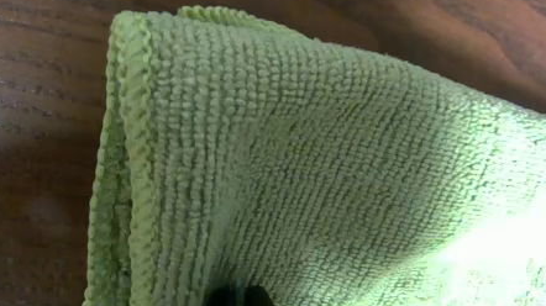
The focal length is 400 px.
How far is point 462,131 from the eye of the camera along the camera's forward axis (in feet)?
0.330

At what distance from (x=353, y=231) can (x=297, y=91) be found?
3.8cm

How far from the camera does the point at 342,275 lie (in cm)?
9.8

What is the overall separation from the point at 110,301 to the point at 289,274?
40 mm

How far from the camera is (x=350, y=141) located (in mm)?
89

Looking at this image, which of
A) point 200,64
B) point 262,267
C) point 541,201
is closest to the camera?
point 200,64

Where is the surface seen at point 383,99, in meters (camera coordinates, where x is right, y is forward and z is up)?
(0.023, 0.089, 0.011)

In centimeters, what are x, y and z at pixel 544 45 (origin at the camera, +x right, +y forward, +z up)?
(8.0, 12.8, 3.2)

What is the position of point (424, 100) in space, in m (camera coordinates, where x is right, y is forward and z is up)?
(0.033, 0.093, 0.012)

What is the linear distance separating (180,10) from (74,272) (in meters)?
0.057

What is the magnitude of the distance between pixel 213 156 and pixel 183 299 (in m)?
0.029

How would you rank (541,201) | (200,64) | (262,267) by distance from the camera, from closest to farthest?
(200,64)
(262,267)
(541,201)

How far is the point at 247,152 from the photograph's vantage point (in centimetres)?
7.9

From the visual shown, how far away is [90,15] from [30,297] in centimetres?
5.7

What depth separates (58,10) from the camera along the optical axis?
0.227 feet

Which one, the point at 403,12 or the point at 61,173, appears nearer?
the point at 61,173

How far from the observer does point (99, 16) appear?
7.2cm

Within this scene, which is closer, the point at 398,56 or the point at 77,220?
the point at 77,220

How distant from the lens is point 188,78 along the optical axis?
6.8 centimetres

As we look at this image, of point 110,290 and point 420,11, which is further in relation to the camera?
point 420,11

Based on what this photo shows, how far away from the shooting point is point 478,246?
0.387 ft

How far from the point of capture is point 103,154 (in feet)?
0.234

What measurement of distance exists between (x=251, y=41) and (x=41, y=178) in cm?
4.8
